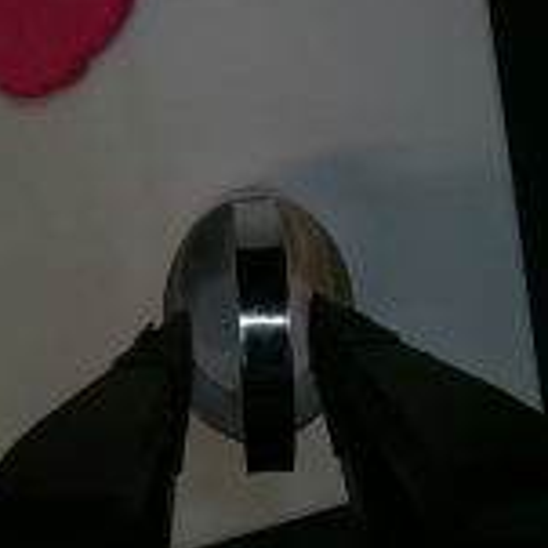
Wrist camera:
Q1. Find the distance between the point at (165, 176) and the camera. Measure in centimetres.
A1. Estimated at 19.7cm.

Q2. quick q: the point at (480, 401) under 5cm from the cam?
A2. no

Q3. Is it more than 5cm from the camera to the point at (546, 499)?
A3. yes

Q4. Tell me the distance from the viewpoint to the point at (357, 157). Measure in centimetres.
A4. Estimated at 20.0cm.

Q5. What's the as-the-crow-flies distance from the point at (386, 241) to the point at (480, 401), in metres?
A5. Around 0.113m, point to point.

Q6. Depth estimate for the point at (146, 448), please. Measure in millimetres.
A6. The depth is 89mm.

